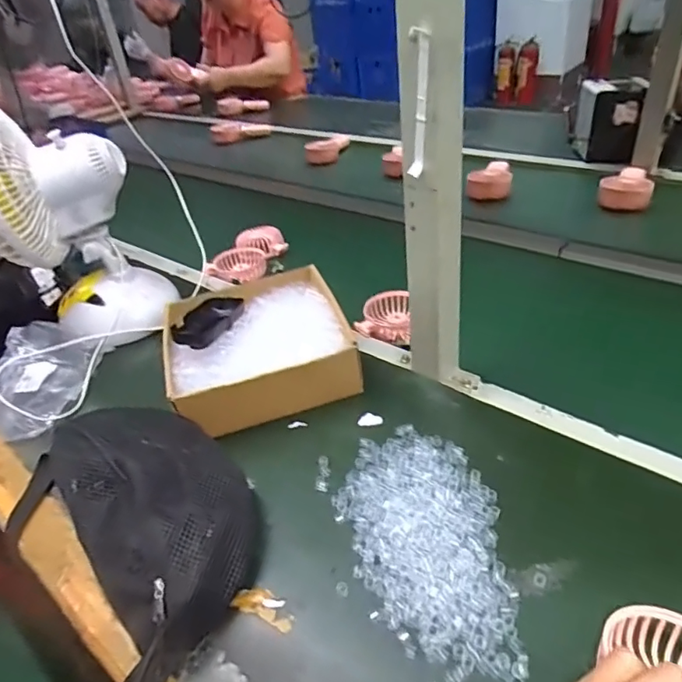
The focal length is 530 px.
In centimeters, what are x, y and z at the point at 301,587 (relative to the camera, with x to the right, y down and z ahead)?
(-3.2, 20.1, 43.5)

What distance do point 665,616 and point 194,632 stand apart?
331mm

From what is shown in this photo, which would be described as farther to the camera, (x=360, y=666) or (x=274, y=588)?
(x=274, y=588)

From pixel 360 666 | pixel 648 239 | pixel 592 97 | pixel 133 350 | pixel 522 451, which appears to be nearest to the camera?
pixel 360 666

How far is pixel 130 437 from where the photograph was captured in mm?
544

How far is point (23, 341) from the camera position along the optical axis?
29.11 inches

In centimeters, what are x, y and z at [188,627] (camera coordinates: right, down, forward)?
(-11.4, 21.4, 39.8)

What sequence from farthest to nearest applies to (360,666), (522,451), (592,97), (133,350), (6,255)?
(592,97), (133,350), (6,255), (522,451), (360,666)

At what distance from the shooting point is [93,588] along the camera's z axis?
448mm

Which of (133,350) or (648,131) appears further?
(648,131)

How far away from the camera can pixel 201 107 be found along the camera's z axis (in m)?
2.181

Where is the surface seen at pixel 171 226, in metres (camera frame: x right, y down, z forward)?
(-0.250, -0.168, 0.785)

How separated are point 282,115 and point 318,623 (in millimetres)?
1875

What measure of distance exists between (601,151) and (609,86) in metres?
0.124

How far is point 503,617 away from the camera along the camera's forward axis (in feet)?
1.275

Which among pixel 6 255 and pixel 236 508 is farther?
pixel 6 255

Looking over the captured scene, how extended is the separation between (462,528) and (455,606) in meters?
0.067

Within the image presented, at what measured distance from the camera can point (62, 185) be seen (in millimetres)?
678

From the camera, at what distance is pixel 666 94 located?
97.7cm

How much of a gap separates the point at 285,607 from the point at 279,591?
0.014 metres

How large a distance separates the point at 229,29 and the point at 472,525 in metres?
2.182

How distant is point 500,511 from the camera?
46.1 cm

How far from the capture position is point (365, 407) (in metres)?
0.587
